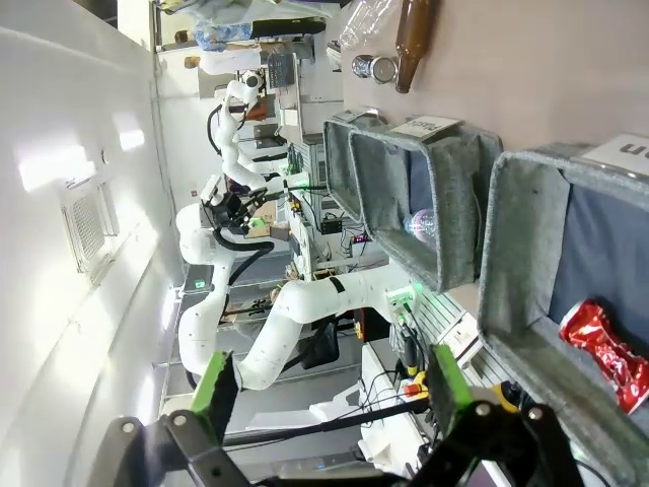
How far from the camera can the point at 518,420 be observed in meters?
0.088

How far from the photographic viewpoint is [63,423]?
5.754 ft

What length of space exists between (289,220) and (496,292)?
270.7 centimetres

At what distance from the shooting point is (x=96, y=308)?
2.560 meters

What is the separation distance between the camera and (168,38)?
383.0 cm

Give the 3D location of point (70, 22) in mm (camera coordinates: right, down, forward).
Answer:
(-2166, -1941, 2126)

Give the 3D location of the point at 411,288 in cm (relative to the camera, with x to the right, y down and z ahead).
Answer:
(24.6, 10.7, 102.1)

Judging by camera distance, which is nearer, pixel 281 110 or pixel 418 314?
pixel 418 314

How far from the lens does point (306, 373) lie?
10.869 ft

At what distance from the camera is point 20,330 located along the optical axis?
155.7cm

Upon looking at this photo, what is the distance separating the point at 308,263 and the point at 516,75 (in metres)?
2.249

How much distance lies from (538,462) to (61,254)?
111.21 inches

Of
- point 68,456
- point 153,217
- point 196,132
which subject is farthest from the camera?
point 196,132

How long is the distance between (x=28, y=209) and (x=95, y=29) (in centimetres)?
213.6

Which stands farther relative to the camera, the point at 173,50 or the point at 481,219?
the point at 173,50

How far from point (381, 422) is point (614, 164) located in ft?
3.754

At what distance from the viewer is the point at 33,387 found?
5.121ft

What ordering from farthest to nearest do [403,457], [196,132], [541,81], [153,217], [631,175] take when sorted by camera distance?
[196,132] > [153,217] > [403,457] > [541,81] > [631,175]

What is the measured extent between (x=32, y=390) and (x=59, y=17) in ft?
9.022

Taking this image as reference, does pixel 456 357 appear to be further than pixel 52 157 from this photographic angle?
No

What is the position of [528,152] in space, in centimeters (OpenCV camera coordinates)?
(17.9, -8.6, 27.9)

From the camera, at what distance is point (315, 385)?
10.537ft

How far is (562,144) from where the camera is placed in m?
0.299
